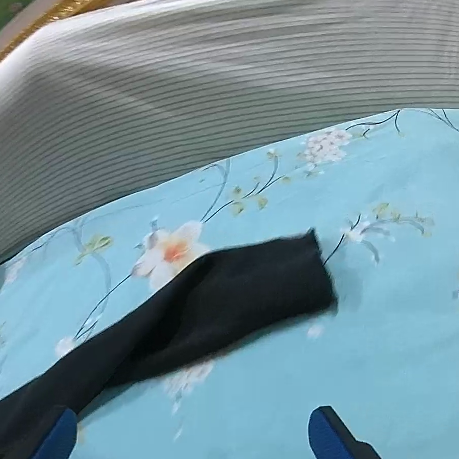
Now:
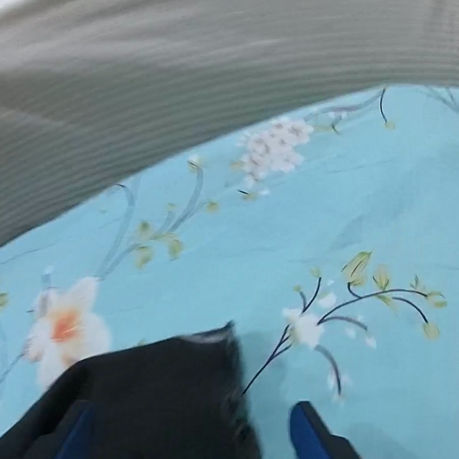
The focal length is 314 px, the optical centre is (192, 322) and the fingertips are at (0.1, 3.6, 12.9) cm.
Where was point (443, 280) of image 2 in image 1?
[434, 212]
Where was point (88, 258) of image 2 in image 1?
[192, 209]
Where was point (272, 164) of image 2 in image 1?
[325, 156]
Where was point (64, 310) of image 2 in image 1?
[172, 242]
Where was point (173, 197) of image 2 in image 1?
[257, 173]
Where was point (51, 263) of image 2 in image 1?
[157, 213]
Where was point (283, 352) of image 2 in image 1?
[343, 246]
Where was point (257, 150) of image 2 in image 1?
[314, 147]
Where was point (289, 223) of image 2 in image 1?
[339, 188]
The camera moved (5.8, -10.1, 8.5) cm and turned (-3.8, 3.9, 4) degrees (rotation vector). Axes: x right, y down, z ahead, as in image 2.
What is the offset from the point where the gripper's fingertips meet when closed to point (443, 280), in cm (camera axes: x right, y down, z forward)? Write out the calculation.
In image 1: (434, 212)
Lens distortion: too large to triangulate
Depth by eye ≈ 12.1 cm
Right of the camera ≈ 12.8 cm
Down from the camera ≈ -2.2 cm
From the fingertips = (right, down, depth) − fingertips = (12.8, -2.2, 12.1) − (0.1, 3.6, 12.9) = (12.7, -5.8, -0.8) cm
If I closed now, would that point be between the fingertips? no
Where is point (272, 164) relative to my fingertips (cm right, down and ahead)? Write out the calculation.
In image 1: (325, 156)
Lens distortion: too large to triangulate
Depth by eye ≈ 21.1 cm
Right of the camera ≈ 6.0 cm
Down from the camera ≈ -11.9 cm
From the fingertips = (right, down, depth) − fingertips = (6.0, -11.9, 21.1) − (0.1, 3.6, 12.9) = (5.9, -15.5, 8.2) cm
If I closed now, would that point be between the fingertips? no
